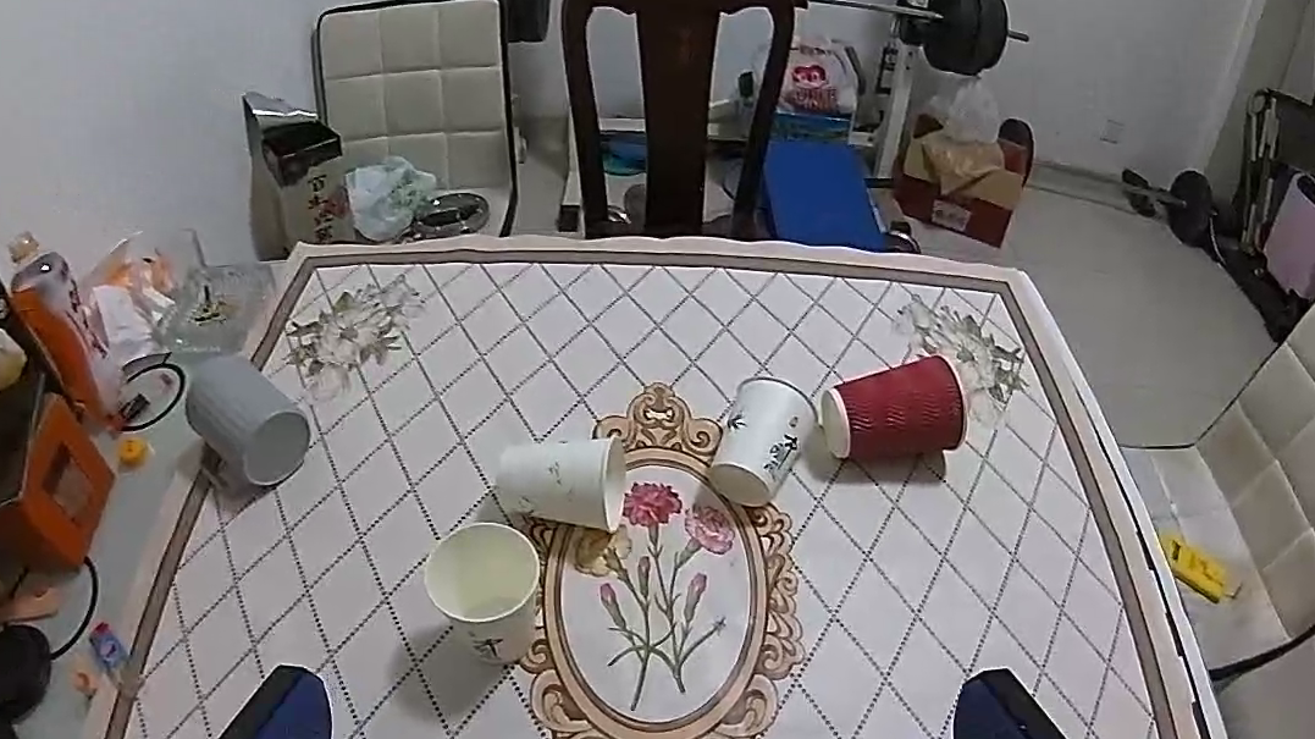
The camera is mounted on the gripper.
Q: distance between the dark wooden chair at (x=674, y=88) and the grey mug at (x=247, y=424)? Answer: From the dark wooden chair to the grey mug it is 104.3 centimeters.
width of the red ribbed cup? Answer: The breadth of the red ribbed cup is about 8.0 centimeters.
